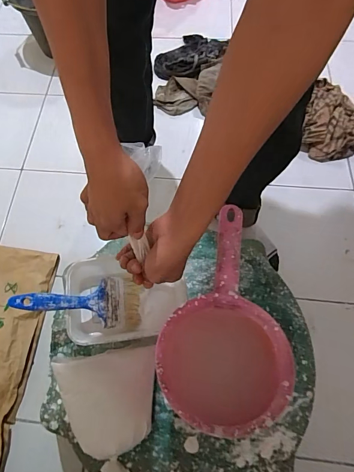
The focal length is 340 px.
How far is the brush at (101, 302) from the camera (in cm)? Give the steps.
Edges: (8, 298), (139, 307)
Physical span across the view ≈ 18.4 cm
Apparent span = √((139 - 8)² + (307 - 298)²) = 131 px
Distance = focal length × physical span / apparent span = 340 × 18.4 / 131 = 47.8 cm
